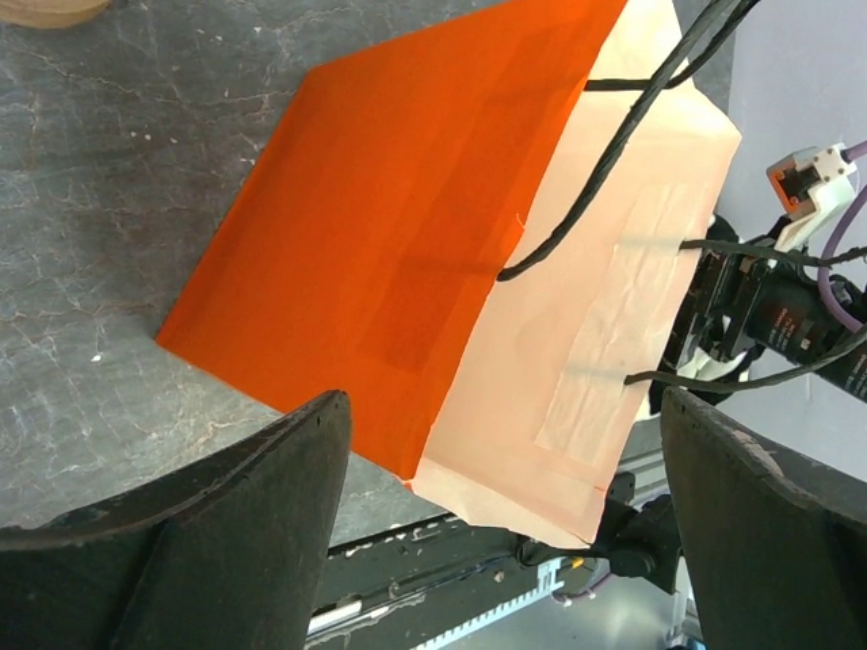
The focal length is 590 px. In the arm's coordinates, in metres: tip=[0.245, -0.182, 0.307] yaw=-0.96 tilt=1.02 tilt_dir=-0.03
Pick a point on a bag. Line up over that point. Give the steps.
Bag: at (443, 134)
Spot straight below the gripper: (247, 333)
Error right in the image ≈ 0.057 m
Error up in the image ≈ 0.087 m
Image right, in the arm's axes = (cos(yaw), sin(yaw)) = (cos(-0.96), sin(-0.96)) = (0.574, -0.819)
Image up, in the arm's axes = (-sin(yaw), cos(yaw)) = (0.819, 0.574)
Move = error right * image right + error up * image up = 0.057 * (0.574, -0.819) + 0.087 * (0.819, 0.574) = (0.104, 0.003) m
Goal = tip + move = (0.245, -0.182) + (0.104, 0.003) = (0.349, -0.179) m
Distance to move = sqrt(0.104^2 + 0.003^2) = 0.104 m
Lined up before the move (within 0.02 m)? 0.104 >= 0.02, so no
